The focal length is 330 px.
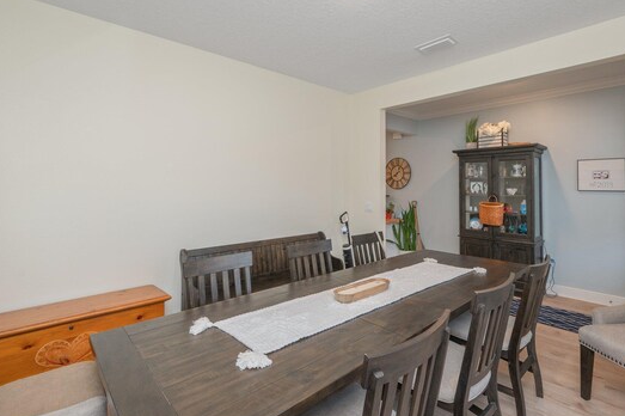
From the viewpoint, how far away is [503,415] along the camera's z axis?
6.49 feet

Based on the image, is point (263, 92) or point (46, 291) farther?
point (263, 92)

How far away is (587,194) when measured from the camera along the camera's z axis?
3836 mm

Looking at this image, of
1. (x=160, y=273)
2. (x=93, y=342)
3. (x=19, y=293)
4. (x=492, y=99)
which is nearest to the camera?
(x=93, y=342)

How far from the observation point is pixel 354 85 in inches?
154

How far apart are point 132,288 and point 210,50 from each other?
2136mm

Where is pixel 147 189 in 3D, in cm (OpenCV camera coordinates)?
(-133, -15, 278)

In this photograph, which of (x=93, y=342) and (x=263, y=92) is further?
(x=263, y=92)

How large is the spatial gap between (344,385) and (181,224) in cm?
228

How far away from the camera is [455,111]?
5016 mm

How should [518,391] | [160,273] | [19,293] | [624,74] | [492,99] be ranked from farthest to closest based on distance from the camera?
[492,99]
[624,74]
[160,273]
[19,293]
[518,391]

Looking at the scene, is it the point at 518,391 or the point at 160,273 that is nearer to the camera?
the point at 518,391

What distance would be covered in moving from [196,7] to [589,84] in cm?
433

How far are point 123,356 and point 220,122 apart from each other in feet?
7.60

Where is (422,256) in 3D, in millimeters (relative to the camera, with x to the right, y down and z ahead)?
(1003, 436, 2907)

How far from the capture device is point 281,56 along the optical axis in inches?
122

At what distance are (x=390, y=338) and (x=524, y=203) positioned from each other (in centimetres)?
359

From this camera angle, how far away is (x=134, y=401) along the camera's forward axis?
1048mm

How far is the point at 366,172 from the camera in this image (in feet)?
13.6

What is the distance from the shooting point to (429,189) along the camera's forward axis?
542 centimetres

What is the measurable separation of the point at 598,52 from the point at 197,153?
3350 millimetres

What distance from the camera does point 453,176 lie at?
509cm

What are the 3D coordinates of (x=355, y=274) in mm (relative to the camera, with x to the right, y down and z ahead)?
(323, 482, 2385)
